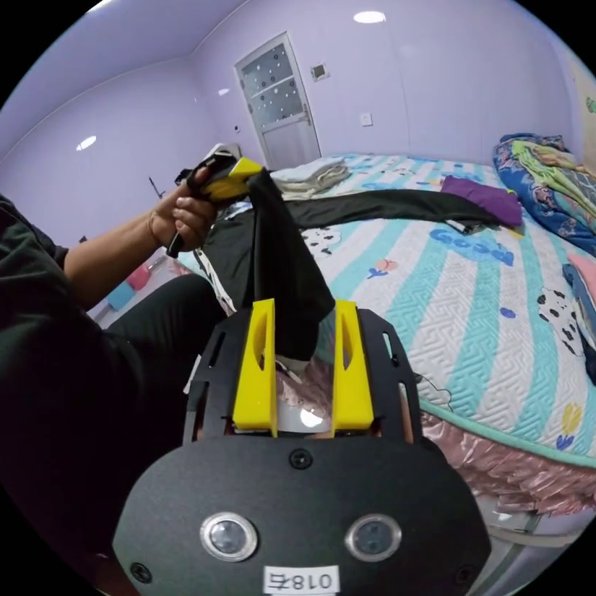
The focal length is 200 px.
Which is farther away in this picture, the surface at (x=376, y=166) or the surface at (x=235, y=290)?
=> the surface at (x=376, y=166)
how about the surface at (x=247, y=368), is it farther than 0.2 meters from the camera
=> no
The surface at (x=412, y=192) and the surface at (x=316, y=153): which is further from the camera?
=> the surface at (x=316, y=153)
Let me know the depth of the surface at (x=430, y=369). Round it.
=> approximately 0.26 meters
Check: the surface at (x=485, y=348) nearer than 0.5 meters to camera?
=> yes
